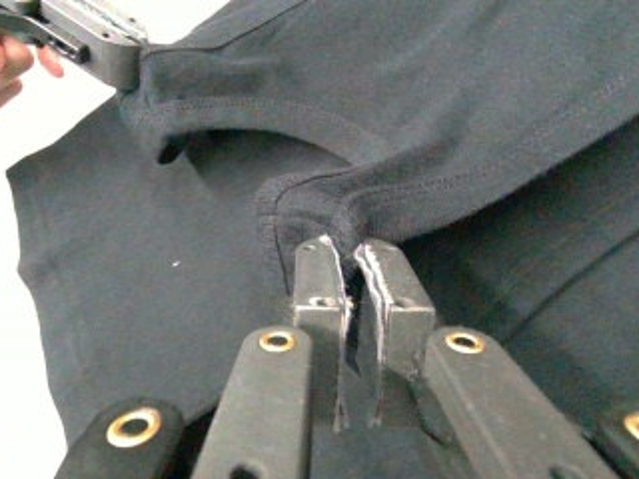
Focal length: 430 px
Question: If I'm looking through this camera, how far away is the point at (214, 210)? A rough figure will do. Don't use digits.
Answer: Eight inches

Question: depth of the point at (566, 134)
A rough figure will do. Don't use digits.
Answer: Five inches

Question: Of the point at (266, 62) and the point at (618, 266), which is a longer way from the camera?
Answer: The point at (266, 62)

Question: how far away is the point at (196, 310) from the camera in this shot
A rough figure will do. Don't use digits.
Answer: Seven inches

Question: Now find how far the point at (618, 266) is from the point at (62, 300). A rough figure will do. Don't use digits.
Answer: Nine inches

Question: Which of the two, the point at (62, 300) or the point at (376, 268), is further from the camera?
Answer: The point at (62, 300)

